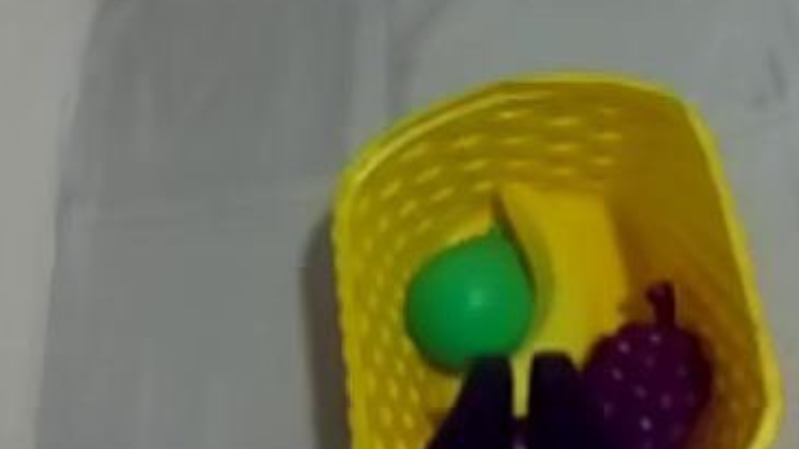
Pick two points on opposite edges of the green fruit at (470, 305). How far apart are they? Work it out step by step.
True size ≈ 7.1 cm
Endpoints: (410, 336), (529, 275)
Apparent size = √((529 − 410)² + (336 − 275)²) = 134 px
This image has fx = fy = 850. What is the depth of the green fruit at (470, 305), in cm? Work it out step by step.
Depth = focal length × true size / apparent size = 850 × 7.1 / 134 = 45.0 cm
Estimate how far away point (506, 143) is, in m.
0.468
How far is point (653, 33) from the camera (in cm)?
56.5
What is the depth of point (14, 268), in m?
0.492
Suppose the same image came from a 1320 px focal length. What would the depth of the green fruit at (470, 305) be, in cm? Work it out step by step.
Depth = focal length × true size / apparent size = 1320 × 7.1 / 134 = 69.9 cm
